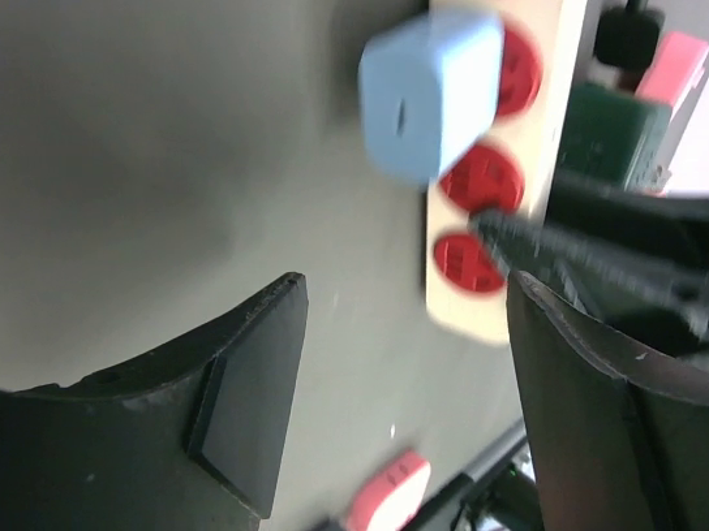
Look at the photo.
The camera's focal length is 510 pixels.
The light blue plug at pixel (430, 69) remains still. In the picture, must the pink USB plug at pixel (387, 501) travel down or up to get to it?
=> up
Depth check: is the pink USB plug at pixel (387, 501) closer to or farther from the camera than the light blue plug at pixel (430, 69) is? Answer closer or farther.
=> farther
